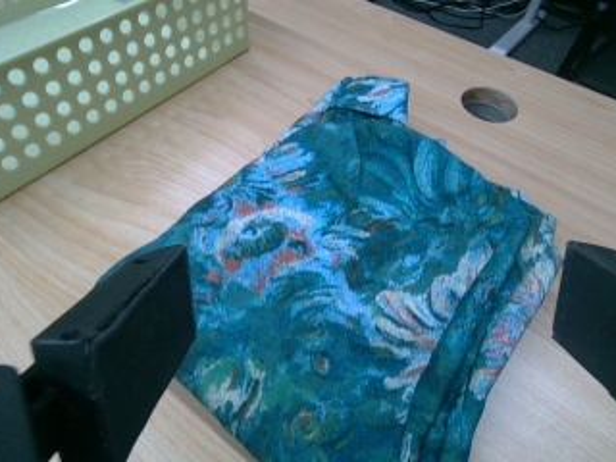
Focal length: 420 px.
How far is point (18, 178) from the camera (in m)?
0.270
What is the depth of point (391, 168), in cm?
27.3
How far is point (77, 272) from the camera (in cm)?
24.5
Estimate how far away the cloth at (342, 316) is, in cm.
22.4
